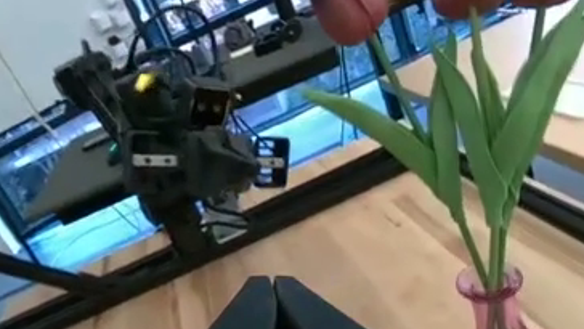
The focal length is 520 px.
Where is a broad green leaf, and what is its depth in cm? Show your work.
Location: (373, 122)
Edges: (329, 93), (434, 170)
Span in the image = √((434 - 329)² + (170 - 93)²) = 130 px
Actual span ≈ 7.2 cm
Distance = focal length × actual span / span in the image = 520 × 7.2 / 130 = 28.8 cm
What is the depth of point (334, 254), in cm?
64.4
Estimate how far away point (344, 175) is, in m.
0.78
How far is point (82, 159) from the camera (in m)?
1.37
